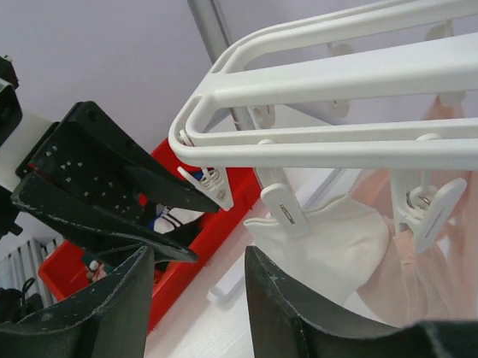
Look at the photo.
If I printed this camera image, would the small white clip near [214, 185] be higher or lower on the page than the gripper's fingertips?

higher

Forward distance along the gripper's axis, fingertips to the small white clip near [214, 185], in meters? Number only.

0.086

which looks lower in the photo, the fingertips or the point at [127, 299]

the point at [127, 299]

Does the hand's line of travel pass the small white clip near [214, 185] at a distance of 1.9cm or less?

no

